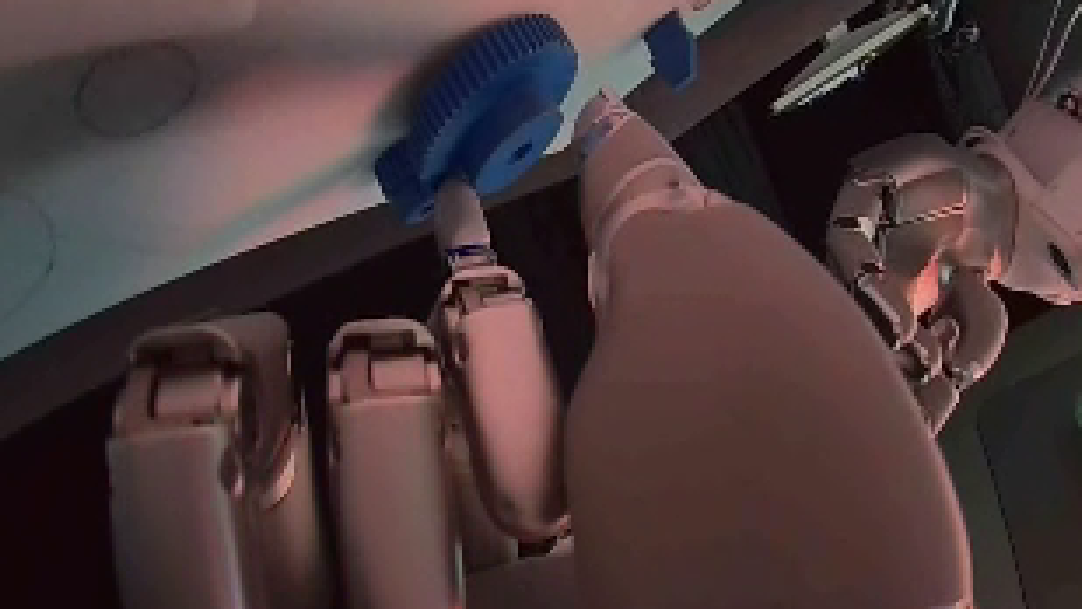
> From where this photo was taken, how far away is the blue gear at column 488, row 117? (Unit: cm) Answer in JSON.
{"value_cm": 13.4}
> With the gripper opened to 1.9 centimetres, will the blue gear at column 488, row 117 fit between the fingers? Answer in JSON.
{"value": false}
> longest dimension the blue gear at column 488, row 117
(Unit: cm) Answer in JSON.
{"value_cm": 7.6}
